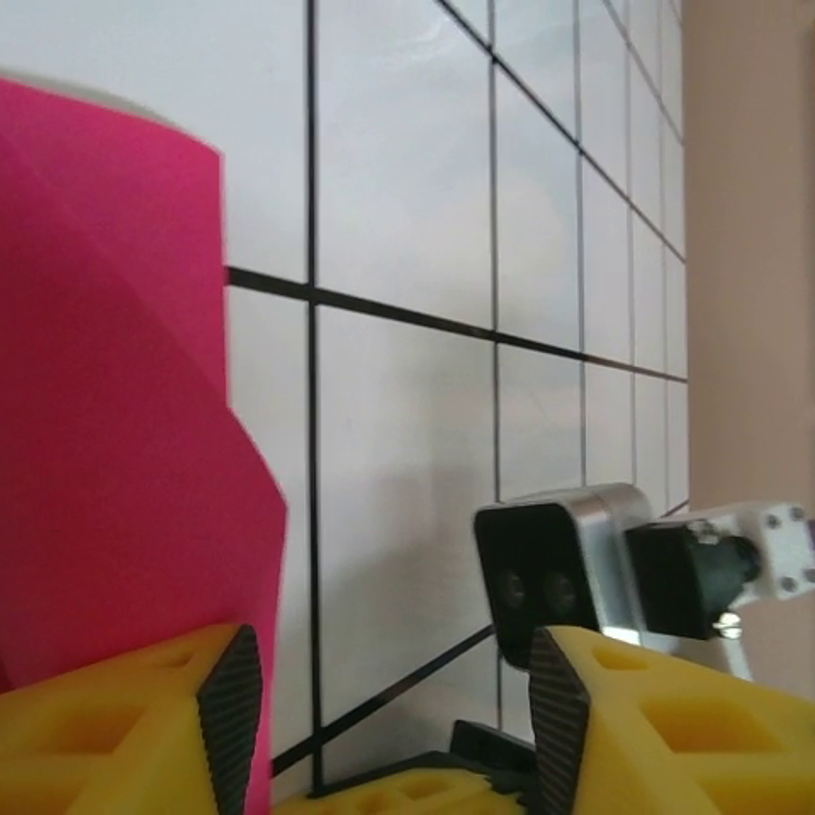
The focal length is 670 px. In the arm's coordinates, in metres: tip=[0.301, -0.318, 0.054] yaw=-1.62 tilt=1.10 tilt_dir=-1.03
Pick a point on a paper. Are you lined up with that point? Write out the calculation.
Paper: pixel (50, 376)
Where the gripper would land, going straight down: (236, 626)
Error right in the image ~ -0.029 m
Error up in the image ~ 0.039 m
Image right, in the arm's axes = (cos(yaw), sin(yaw)) = (cos(-1.62), sin(-1.62)) = (-0.049, -0.999)
Image up, in the arm's axes = (-sin(yaw), cos(yaw)) = (0.999, -0.049)
Move = error right * image right + error up * image up = -0.029 * (-0.049, -0.999) + 0.039 * (0.999, -0.049) = (0.040, 0.027) m
Goal = tip + move = (0.301, -0.318) + (0.040, 0.027) = (0.341, -0.291) m
Length of the move = sqrt(0.040**2 + 0.027**2) = 0.048 m
Lined up (within 0.02 m)? 0.048 >= 0.02, so no
